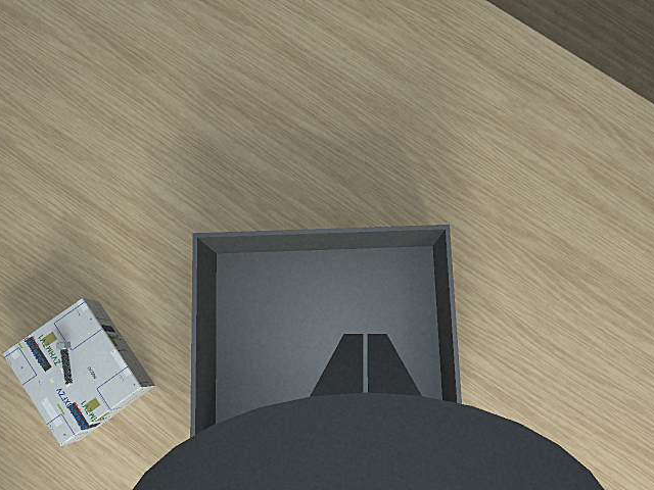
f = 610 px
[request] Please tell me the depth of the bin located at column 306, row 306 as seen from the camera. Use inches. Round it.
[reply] ~20 in
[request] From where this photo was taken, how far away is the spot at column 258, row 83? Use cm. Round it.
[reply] ~55 cm
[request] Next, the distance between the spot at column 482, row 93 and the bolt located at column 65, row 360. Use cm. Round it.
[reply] ~41 cm
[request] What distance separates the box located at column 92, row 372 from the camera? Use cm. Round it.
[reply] ~48 cm
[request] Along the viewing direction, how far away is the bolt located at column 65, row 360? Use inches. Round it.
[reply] ~19 in
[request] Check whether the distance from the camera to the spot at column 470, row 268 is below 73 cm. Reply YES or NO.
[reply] YES
